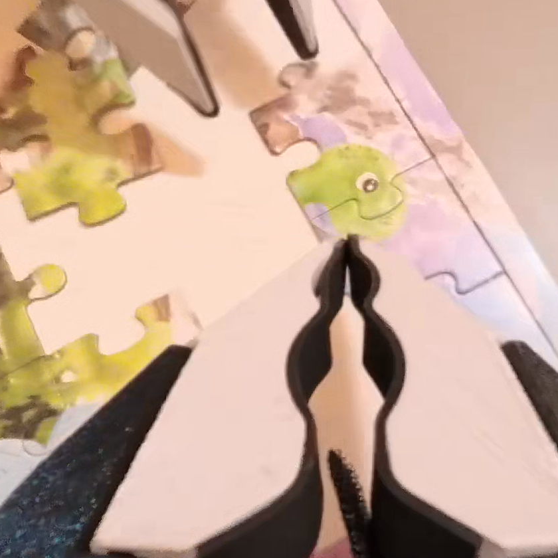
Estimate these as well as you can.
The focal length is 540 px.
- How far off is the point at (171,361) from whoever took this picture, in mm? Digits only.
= 94
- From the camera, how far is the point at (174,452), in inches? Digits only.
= 3.0
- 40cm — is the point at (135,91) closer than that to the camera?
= yes
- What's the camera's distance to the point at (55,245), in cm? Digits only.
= 19.0
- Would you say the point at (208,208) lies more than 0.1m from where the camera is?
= yes
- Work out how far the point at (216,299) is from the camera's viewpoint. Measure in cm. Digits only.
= 17.7
